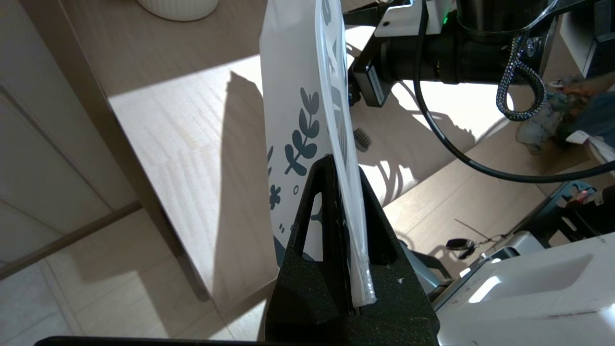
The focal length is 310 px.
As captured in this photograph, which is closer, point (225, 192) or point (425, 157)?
point (225, 192)

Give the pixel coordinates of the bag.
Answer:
(293,72)

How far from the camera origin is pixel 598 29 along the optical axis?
202 millimetres

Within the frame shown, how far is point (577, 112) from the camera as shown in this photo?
1591mm

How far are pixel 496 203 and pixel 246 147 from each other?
1372 millimetres

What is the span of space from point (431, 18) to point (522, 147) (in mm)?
1582

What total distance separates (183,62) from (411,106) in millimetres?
256

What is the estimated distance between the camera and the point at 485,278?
17.27 inches

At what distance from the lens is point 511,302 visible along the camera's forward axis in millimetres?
336

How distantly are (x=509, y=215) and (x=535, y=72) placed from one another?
1.350 meters

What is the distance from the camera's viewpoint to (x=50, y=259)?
0.905 metres

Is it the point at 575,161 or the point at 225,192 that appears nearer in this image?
the point at 225,192

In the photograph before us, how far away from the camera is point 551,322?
0.271m

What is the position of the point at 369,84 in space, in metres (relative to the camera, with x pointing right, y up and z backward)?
(0.058, 0.083, -0.288)

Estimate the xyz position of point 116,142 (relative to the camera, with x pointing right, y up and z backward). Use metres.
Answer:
(-0.187, 0.032, -0.311)

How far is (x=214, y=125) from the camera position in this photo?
0.301m

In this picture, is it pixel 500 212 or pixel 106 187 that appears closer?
pixel 106 187

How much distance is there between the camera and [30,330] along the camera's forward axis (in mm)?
837
